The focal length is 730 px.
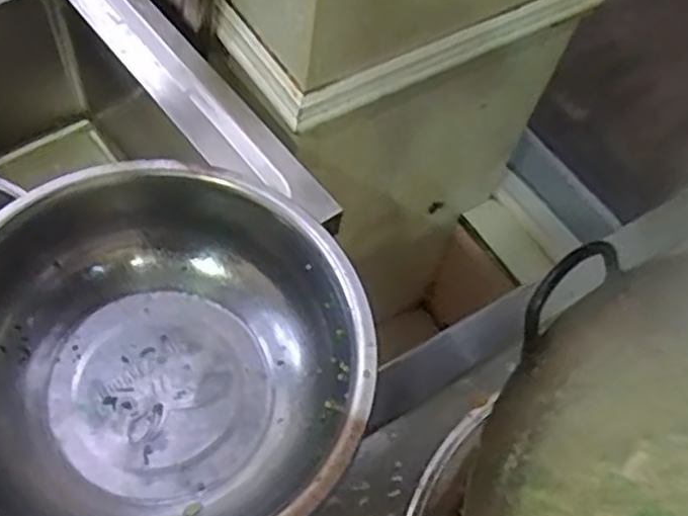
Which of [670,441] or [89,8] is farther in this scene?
[89,8]

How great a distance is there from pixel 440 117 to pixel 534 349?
1.909ft

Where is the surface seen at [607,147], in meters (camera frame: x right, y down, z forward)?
(0.576, -0.242, 1.683)

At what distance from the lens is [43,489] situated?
0.562 m

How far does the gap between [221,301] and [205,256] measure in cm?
4.5

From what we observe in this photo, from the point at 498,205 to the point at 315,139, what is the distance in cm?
59.2

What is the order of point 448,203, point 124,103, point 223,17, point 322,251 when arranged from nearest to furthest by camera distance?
point 322,251 < point 223,17 < point 124,103 < point 448,203

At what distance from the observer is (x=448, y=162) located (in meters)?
1.156

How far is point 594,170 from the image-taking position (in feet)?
5.179

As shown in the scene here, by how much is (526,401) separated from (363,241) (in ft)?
2.317

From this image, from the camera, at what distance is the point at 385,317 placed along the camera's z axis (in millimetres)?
1479

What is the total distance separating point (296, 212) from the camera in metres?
0.624

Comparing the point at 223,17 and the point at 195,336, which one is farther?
the point at 223,17

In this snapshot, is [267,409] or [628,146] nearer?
[267,409]

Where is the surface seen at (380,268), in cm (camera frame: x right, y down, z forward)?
(6.3, 2.0, 131.3)

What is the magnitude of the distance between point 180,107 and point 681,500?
68.9 centimetres

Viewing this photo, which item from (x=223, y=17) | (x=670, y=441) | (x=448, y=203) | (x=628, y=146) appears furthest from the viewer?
(x=628, y=146)

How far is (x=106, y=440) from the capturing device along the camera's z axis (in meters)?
0.603

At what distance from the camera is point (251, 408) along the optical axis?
24.70 inches

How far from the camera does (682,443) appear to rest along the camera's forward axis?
1.724ft

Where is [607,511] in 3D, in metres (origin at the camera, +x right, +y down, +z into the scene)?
(0.178, 0.173, 0.509)

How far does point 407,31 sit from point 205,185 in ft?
1.016

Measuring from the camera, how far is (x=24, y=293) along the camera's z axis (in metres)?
0.614
